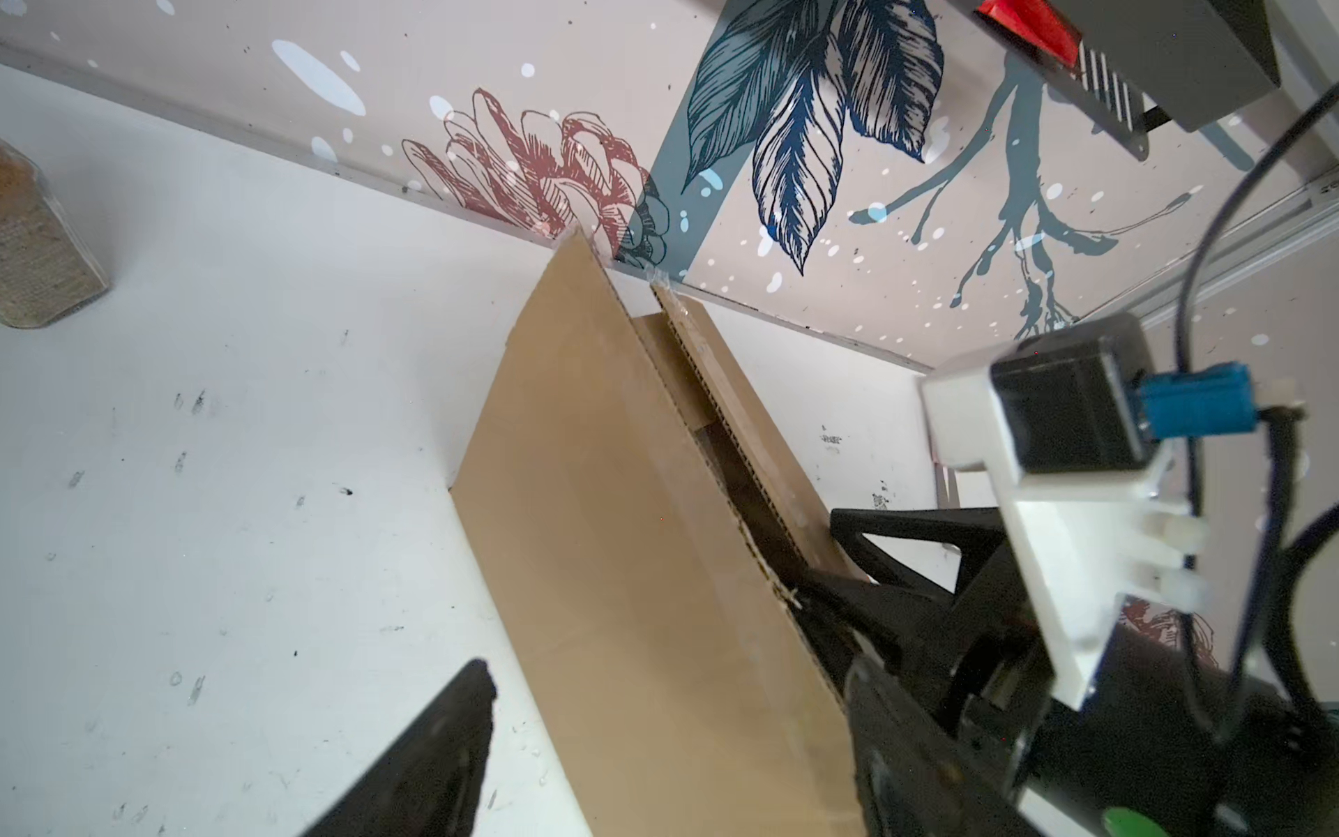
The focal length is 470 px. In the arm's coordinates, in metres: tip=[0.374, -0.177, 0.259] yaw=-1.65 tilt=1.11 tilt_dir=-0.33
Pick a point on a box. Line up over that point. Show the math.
Box: at (639, 507)
Where the gripper would land: (473, 722)
Offset right in the picture ≈ 0.012 m
Offset up in the picture ≈ 0.053 m
Picture right, in the arm's axes = (cos(yaw), sin(yaw)) = (cos(-1.65), sin(-1.65)) = (-0.079, -0.997)
Picture up, in the arm's axes = (-sin(yaw), cos(yaw)) = (0.997, -0.079)
Move = offset right × picture right + offset up × picture up = 0.012 × (-0.079, -0.997) + 0.053 × (0.997, -0.079) = (0.052, -0.016) m
Target = tip + move = (0.374, -0.177) + (0.052, -0.016) = (0.426, -0.193) m
Length of the move = √(0.052² + (-0.016)²) = 0.054 m
Lined up before the move (within 0.02 m)? 0.054 ≥ 0.02, so no
